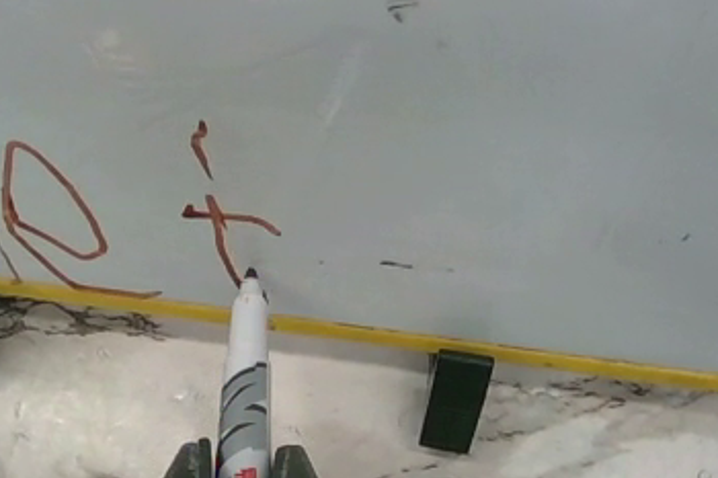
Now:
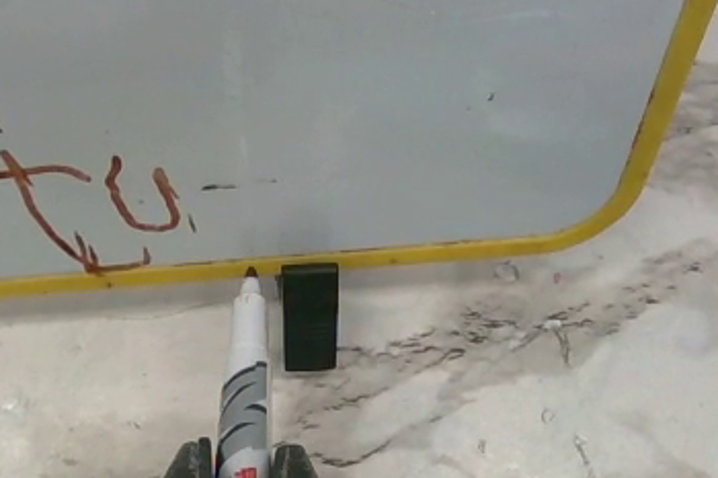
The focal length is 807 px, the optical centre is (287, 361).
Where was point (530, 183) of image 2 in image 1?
out of view
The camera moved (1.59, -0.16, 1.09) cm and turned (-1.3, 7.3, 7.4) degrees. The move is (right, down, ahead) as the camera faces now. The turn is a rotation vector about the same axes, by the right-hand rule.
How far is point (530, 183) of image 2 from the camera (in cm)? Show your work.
Match in image 1: out of view, so can't triangulate
Depth: about 17.6 cm
